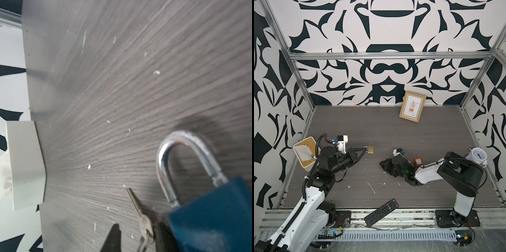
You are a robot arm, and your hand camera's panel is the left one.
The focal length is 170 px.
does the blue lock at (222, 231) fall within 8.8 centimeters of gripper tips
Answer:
Yes
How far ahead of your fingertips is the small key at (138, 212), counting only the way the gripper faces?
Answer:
0.7 inches
